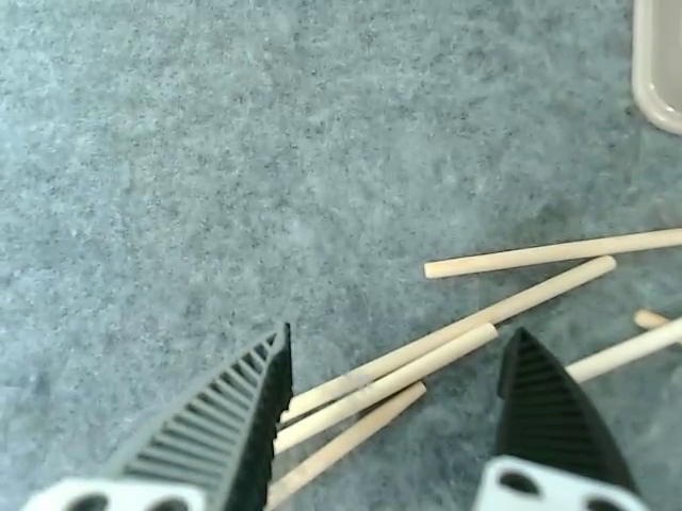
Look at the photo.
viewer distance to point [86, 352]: 6.7 inches
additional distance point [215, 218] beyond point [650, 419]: 1.3 inches
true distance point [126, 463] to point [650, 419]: 5.8 inches
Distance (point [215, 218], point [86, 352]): 2.6 inches
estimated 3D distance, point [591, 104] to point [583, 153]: 0.8 inches
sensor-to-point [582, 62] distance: 7.1 inches
